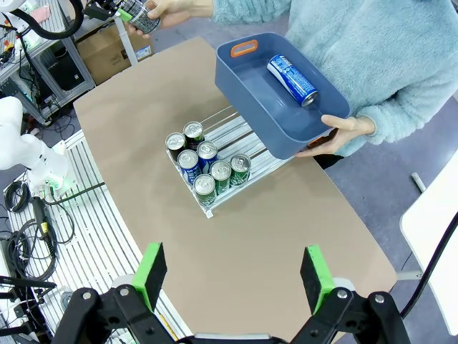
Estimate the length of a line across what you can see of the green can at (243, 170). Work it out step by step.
Real span ≈ 4.5 cm
Opposite edges: (231, 170), (250, 170)
Span in pixels = 250 - 231 = 19 px
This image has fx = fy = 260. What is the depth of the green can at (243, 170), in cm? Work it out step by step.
Distance = focal length * real span / span in pixels = 260 * 4.5 / 19 = 61.6 cm
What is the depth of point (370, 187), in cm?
170.6
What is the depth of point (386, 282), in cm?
65.4
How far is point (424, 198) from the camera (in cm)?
74.9
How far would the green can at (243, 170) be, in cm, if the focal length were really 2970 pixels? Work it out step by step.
Distance = focal length * real span / span in pixels = 2970 * 4.5 / 19 = 703.4 cm
